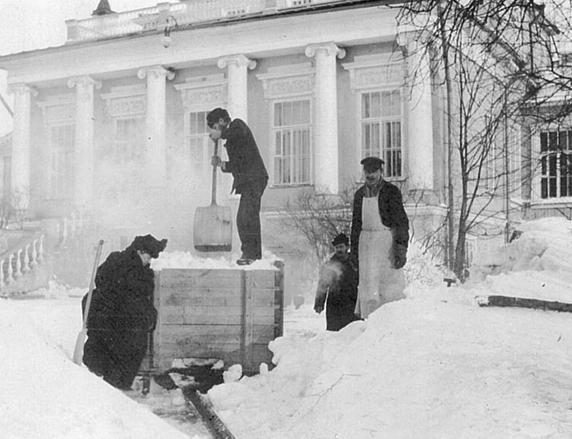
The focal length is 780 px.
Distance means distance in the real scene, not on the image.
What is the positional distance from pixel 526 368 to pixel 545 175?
53.7ft

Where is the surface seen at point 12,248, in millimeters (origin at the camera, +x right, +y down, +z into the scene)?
(-5653, 594, 16156)

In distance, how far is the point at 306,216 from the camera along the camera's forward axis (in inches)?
610

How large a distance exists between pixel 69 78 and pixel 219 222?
44.1ft

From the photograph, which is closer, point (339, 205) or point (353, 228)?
point (353, 228)

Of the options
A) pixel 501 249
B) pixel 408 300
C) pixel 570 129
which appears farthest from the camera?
pixel 501 249

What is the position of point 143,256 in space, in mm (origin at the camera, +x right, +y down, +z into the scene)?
(-1322, 339, 7254)

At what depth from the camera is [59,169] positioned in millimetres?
21062

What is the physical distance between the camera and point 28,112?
21.0 m

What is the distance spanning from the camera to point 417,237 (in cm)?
1538

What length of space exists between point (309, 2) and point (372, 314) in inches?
548

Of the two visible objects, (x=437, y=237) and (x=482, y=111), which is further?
(x=482, y=111)

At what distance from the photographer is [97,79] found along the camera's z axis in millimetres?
20391

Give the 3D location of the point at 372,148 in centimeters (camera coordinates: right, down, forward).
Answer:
(202, -165, 1823)

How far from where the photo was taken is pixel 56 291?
50.8ft

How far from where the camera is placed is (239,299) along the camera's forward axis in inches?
297

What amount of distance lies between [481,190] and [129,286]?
12.8 m

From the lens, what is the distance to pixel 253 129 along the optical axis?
1953 cm

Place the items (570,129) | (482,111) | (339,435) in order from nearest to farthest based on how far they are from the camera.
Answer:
(339,435), (570,129), (482,111)

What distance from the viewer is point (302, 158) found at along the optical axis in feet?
62.1

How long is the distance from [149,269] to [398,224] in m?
2.37

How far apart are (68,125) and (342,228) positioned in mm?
10714

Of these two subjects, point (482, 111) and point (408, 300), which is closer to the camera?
point (408, 300)
